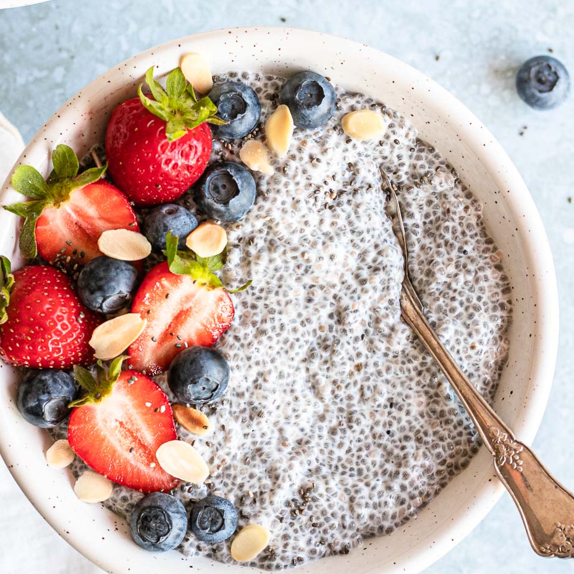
Operator: how far away is the silver spoon from the camera in this shot
In centimeters, please.
Robot: That's 35.4cm.
Operator: how wide the whole strawberry at pixel 160,139 is (centimeters)?
Robot: 2.8cm
Operator: Can you measure the silver spoon at pixel 510,455 to the white speckled ceramic bowl at pixel 510,396 (centimeters)?
Robot: I get 1.7cm.
Operator: Camera distance of the whole strawberry at pixel 160,139 (centimeters)?
Robot: It's roughly 33.9cm from the lens.
